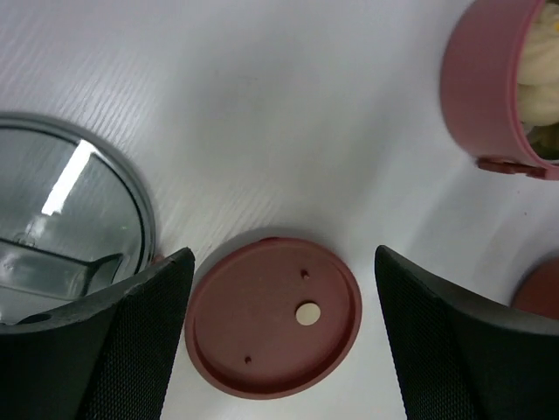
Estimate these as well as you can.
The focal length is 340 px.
Left or right of the claw is the lid at x=262, y=324? Reply in plain English.
Left for the lid at x=262, y=324.
Should the TCP slide left or right to align with the empty bowl at x=61, y=201? Reply in plain English.
Left, no doubt.
Could you estimate how far the lid at x=262, y=324 is from the camera? Round it. Reply in plain English.
I'd say 28 cm.
Robot self-check: advance 4.2 cm in gripper direction; still short of the empty bowl at x=61, y=201? (yes/no)
yes
